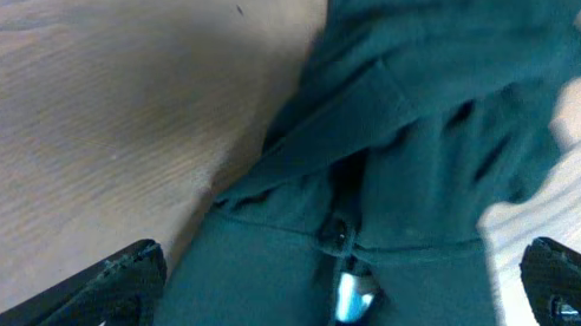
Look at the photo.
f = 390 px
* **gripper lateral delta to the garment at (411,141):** right 4.3 cm
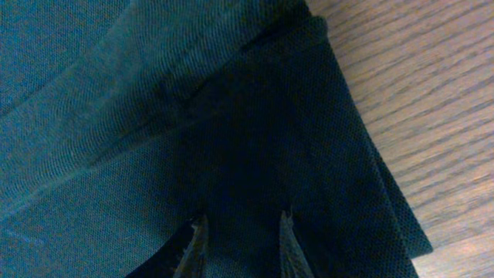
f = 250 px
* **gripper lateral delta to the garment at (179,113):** left 2.5 cm
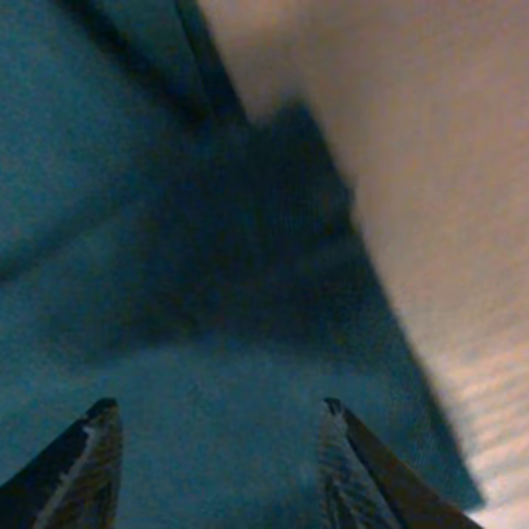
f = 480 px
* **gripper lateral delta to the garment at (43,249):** left 5.4 cm
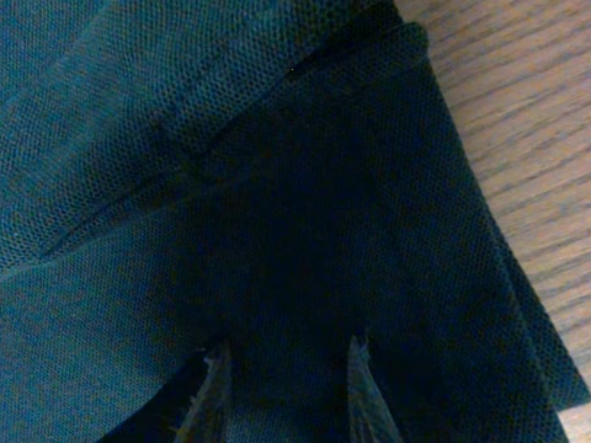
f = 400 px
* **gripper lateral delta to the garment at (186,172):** left 2.5 cm
